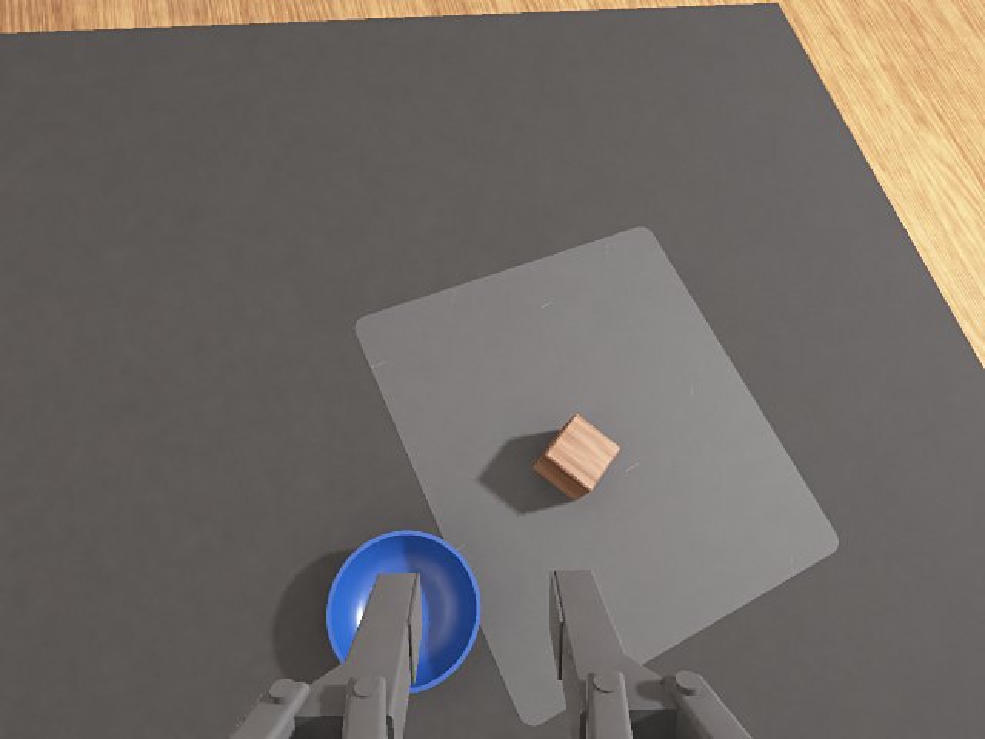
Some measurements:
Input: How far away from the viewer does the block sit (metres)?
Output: That's 0.469 m.
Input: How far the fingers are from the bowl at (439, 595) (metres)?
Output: 0.317 m, roughly.
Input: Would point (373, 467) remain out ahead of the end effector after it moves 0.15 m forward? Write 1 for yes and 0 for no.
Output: 1
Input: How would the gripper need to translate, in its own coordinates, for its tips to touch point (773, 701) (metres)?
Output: It's 0.215 m right, 0.268 m down and 0.245 m forward.
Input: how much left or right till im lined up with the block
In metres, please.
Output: Probably 0.069 m right.
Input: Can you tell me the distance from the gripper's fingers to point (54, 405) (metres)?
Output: It measures 0.441 m.
